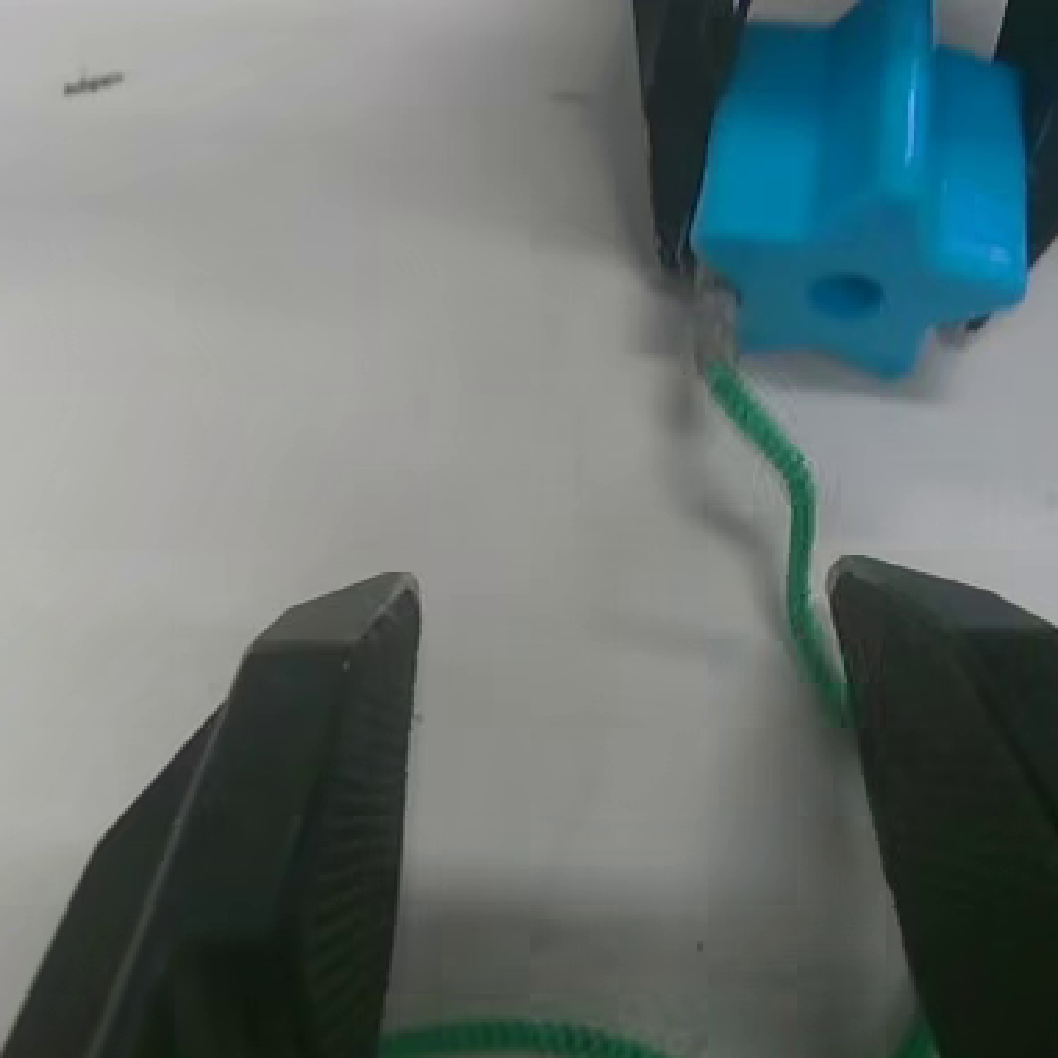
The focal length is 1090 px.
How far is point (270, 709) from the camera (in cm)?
6.9
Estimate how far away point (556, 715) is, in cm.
10.7
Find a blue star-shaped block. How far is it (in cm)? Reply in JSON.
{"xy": [859, 206], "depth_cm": 10.3}
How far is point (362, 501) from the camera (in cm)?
11.8
